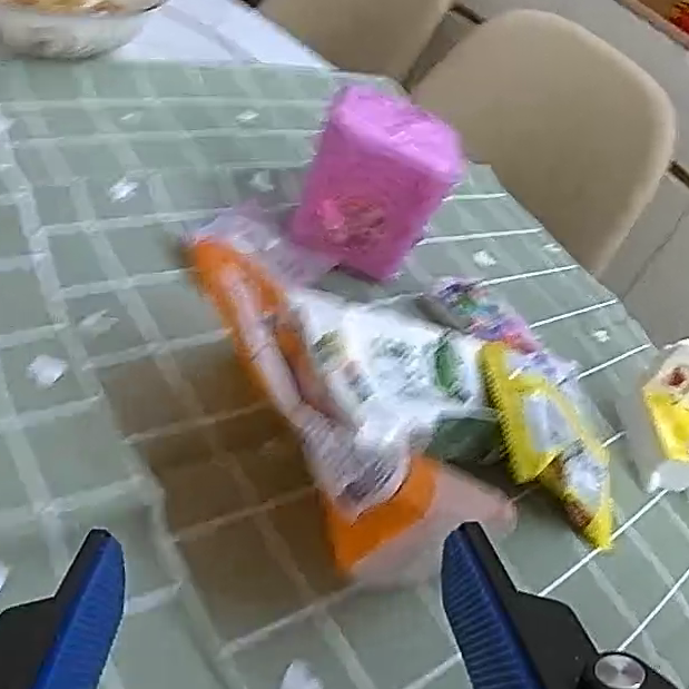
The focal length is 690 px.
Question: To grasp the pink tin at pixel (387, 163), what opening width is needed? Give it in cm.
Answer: 7.4 cm

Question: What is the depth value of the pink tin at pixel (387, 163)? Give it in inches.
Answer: It's roughly 13.9 in from the lens.

